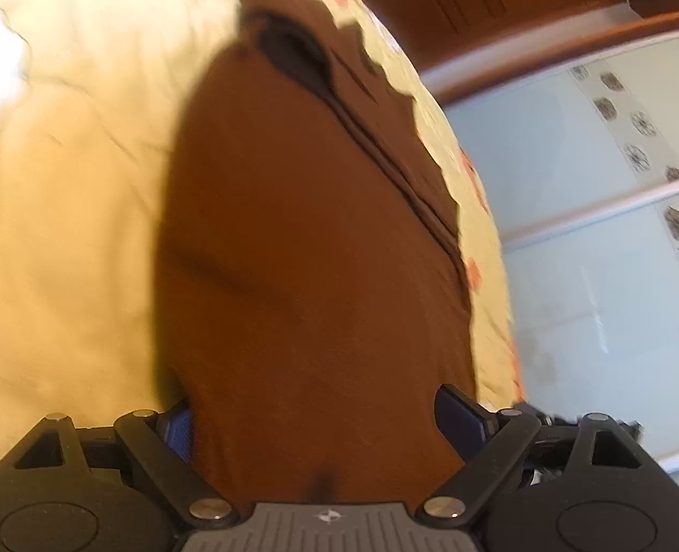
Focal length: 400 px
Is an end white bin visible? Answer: no
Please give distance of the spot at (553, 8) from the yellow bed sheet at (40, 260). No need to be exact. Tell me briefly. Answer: It comes to 3121 millimetres.
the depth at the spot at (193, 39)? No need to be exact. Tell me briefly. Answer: About 194 millimetres.
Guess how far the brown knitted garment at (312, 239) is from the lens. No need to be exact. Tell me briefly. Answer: About 235 millimetres.
